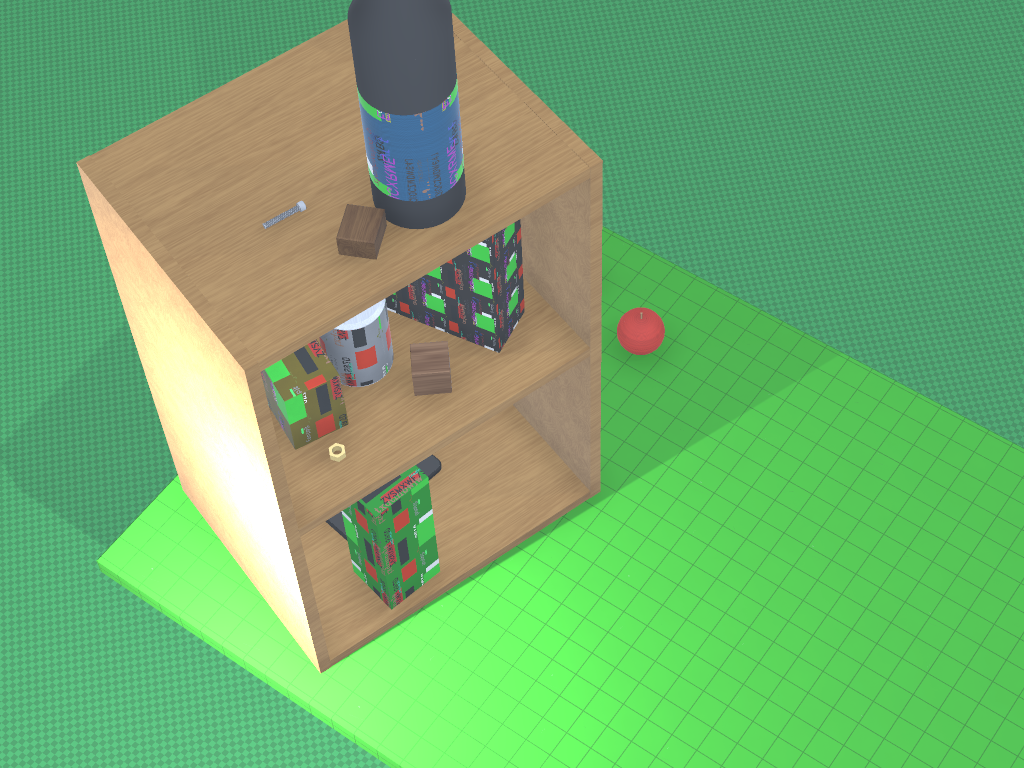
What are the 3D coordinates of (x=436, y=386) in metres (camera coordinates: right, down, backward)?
(-0.079, 0.003, -2.059)

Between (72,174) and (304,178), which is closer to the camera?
(304,178)

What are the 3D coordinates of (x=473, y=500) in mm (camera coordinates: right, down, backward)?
(-46, 138, -2336)

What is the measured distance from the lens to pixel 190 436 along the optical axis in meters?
2.138

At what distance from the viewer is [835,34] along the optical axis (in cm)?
375.2

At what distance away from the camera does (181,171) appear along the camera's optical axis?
6.141 feet

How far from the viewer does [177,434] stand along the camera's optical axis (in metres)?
2.202

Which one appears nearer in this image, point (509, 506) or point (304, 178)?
point (304, 178)

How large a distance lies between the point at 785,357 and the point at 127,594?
1.210 metres

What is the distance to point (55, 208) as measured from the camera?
3570mm

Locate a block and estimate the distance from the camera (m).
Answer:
[361, 231], 1.789 m

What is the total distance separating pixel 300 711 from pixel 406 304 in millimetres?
1075

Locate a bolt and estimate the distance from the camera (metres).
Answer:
(283, 215), 1.828 metres

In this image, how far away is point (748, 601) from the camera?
7.428 ft

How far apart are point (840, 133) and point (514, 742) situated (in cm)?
177.6

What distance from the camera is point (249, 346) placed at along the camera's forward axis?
68.99 inches

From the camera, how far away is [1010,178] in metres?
3.536

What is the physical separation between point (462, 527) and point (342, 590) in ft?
0.525

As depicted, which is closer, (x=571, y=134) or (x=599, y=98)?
(x=571, y=134)
